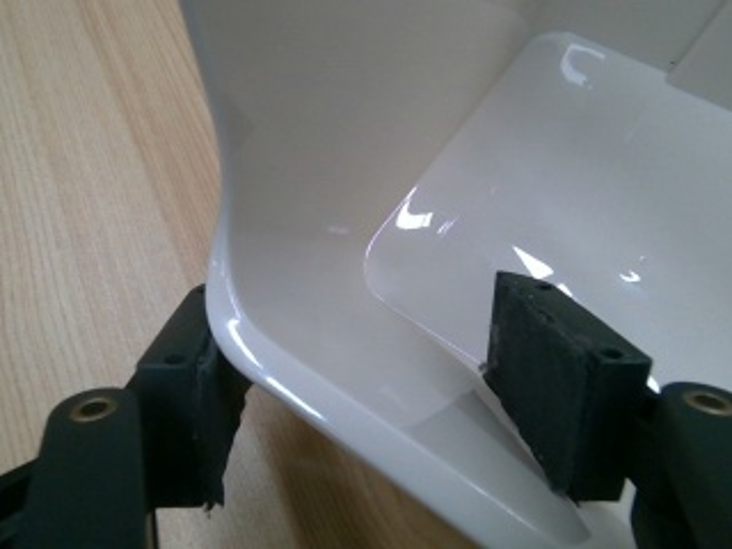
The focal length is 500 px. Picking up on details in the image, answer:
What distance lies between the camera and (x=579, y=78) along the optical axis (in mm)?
174

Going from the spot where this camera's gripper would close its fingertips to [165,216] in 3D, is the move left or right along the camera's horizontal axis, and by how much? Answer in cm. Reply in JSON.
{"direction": "left", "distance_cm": 5.9}

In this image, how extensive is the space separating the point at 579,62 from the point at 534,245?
82 millimetres

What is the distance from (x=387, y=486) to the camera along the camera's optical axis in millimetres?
115

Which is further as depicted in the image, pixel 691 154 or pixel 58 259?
pixel 691 154

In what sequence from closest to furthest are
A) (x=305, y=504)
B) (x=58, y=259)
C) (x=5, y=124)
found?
1. (x=305, y=504)
2. (x=58, y=259)
3. (x=5, y=124)

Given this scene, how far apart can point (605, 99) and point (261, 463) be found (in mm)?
156

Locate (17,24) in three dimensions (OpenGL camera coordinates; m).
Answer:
(-0.131, 0.094, -0.175)

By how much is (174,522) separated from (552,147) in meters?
0.15

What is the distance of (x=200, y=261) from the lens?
137 millimetres

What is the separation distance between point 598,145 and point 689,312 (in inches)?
2.41

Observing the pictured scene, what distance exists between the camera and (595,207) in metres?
0.15

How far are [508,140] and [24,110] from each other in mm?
161

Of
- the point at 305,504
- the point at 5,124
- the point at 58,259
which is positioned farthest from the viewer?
the point at 5,124

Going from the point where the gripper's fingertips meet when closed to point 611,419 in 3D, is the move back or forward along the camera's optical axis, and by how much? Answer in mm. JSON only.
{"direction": "back", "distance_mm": 41}

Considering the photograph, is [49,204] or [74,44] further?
[74,44]

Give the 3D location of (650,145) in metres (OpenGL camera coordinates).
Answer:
(0.088, 0.040, -0.161)

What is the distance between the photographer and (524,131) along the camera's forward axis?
164 mm

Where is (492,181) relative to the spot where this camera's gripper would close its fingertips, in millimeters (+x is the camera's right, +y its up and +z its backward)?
(37, 36, -38)

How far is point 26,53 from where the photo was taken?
0.17 metres

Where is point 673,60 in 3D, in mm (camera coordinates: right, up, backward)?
(102, 71, -172)

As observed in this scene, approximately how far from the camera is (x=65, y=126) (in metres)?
0.15

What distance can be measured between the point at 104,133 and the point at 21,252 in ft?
0.15

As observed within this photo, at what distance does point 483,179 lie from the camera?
152 mm

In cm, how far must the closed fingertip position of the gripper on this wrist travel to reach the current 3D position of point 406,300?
1.7

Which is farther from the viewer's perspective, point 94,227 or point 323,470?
point 94,227

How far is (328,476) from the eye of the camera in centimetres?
11.5
